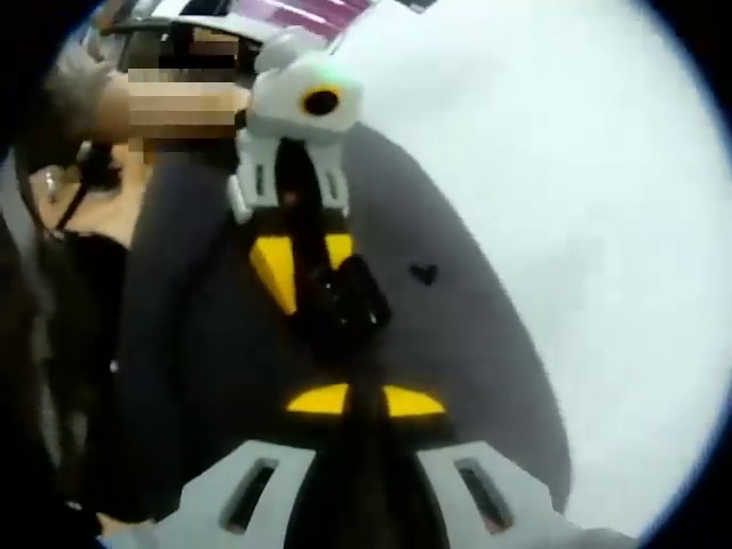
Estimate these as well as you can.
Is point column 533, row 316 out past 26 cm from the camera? Yep
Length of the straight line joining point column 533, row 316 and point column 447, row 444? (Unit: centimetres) 60.7
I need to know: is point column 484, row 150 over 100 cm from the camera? Nope
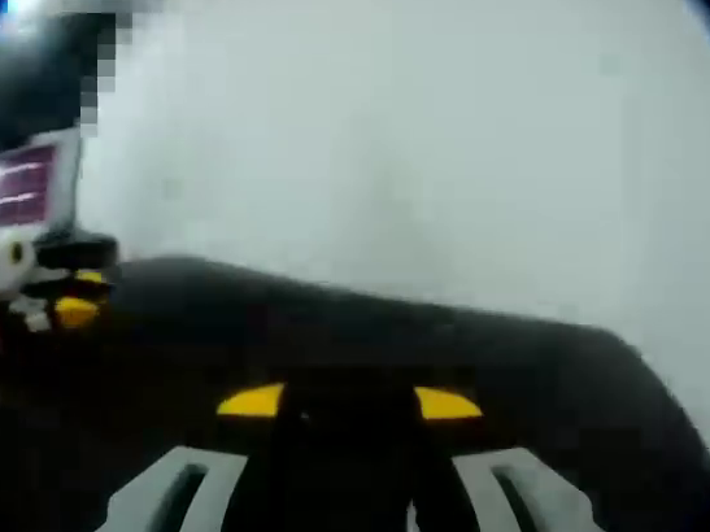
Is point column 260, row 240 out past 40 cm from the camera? Yep
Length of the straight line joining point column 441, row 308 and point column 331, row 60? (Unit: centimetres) 58.4
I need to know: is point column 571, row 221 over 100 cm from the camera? Nope
